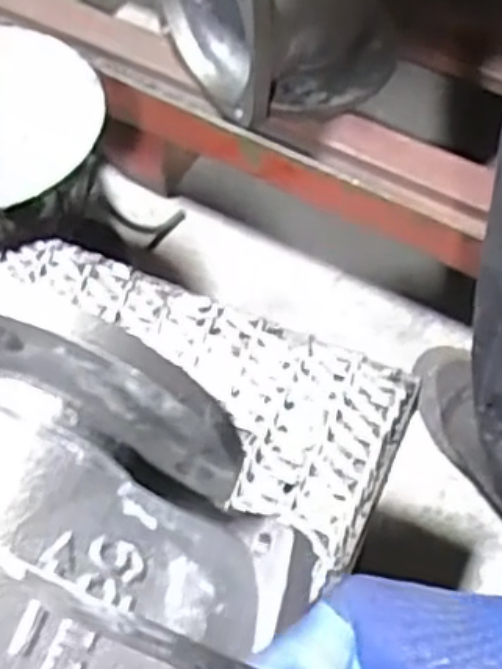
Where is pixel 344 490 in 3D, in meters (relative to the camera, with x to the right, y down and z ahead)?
(0.052, 0.087, 0.506)

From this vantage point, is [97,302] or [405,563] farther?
[405,563]

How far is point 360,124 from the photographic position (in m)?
0.77

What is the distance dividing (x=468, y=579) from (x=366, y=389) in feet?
0.82

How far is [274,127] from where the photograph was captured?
758 millimetres

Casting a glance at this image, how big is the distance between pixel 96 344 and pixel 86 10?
1.964 ft

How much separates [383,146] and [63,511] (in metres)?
0.52

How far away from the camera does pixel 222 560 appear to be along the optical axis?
367 mm

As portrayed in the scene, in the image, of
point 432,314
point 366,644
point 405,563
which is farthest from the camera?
point 432,314

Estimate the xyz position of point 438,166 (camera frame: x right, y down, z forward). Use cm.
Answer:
(15.5, -13.9, 75.7)

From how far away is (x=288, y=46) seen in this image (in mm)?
690

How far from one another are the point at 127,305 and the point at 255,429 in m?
0.12

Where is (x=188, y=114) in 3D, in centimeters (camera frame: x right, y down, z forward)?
(-5.0, -17.6, 73.9)

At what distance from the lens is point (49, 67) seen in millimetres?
632

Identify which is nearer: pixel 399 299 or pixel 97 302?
pixel 97 302

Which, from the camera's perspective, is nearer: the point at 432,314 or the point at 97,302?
the point at 97,302

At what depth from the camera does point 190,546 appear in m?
0.36

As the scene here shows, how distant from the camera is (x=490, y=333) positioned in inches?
21.74

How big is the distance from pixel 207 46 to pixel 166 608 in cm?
55.2

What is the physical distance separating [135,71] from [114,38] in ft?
0.13

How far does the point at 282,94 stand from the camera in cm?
77.7

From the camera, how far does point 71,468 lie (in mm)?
333

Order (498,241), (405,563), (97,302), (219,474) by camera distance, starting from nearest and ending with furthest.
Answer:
(219,474) < (498,241) < (97,302) < (405,563)
